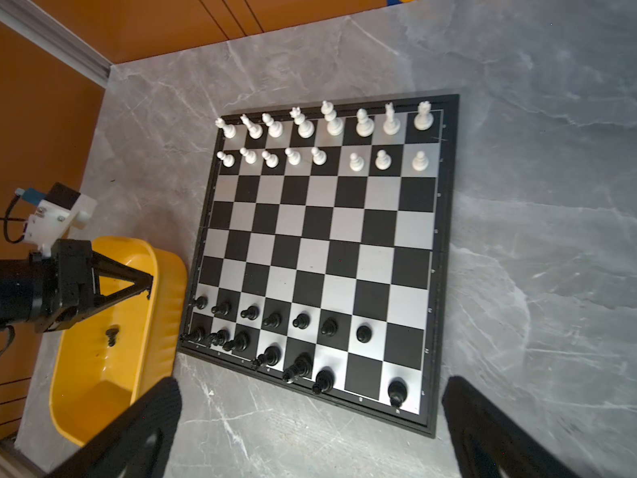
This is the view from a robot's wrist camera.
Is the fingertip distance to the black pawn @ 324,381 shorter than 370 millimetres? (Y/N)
Y
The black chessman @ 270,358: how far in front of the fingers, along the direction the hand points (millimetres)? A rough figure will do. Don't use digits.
One hundred fifty millimetres
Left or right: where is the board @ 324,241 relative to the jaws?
Right
